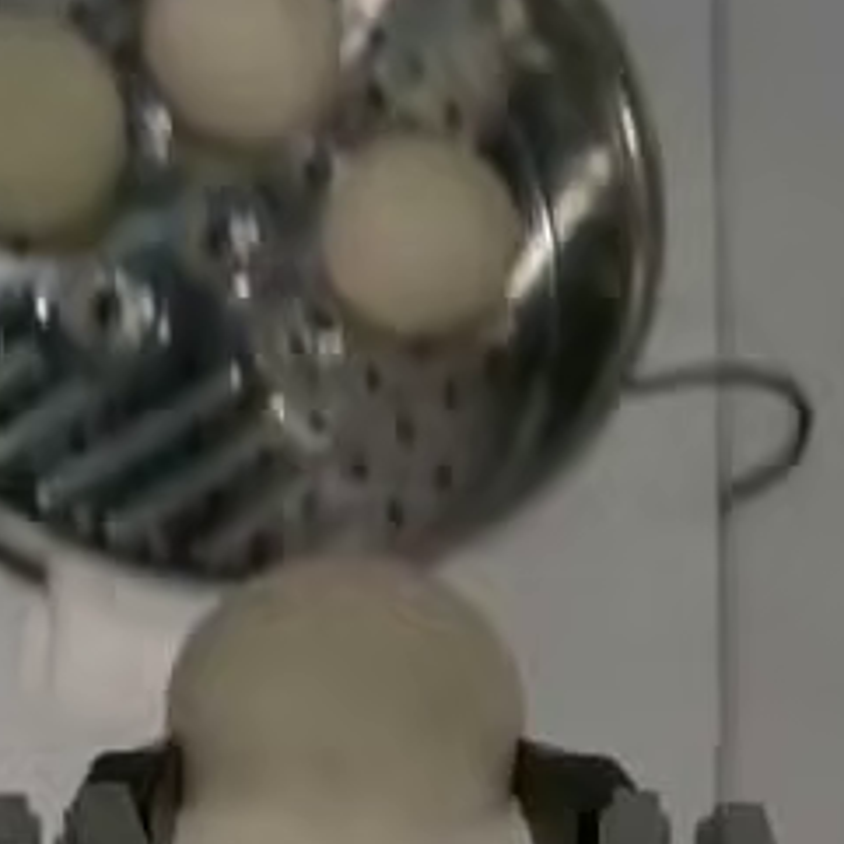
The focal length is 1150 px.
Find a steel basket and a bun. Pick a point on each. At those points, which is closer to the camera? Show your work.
Steel basket: pixel (211, 187), depth ≈ 43.9 cm
Bun: pixel (341, 702), depth ≈ 21.6 cm
Compare the depths: 21.6 < 43.9
Answer: bun
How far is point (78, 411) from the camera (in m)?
0.409
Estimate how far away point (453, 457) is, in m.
0.427
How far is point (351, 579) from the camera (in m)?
0.230
